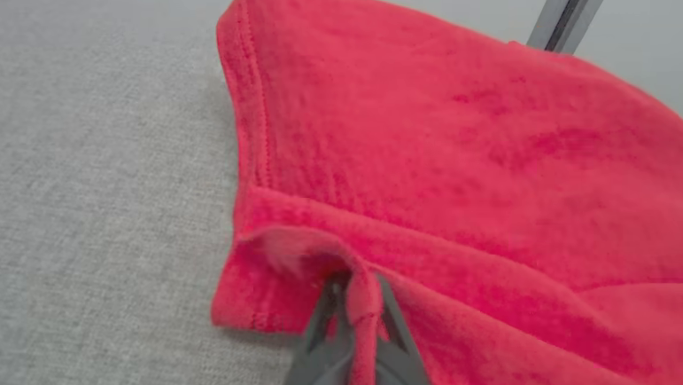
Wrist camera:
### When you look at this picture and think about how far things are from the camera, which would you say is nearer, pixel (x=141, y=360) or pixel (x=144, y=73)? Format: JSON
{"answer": "pixel (x=141, y=360)"}

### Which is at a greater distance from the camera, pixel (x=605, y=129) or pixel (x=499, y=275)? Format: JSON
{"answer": "pixel (x=605, y=129)"}

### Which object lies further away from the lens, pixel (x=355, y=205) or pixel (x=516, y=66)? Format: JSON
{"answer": "pixel (x=516, y=66)"}

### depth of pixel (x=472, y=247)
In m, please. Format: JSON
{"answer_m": 0.142}

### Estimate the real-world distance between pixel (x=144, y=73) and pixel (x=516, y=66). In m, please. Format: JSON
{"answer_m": 0.183}

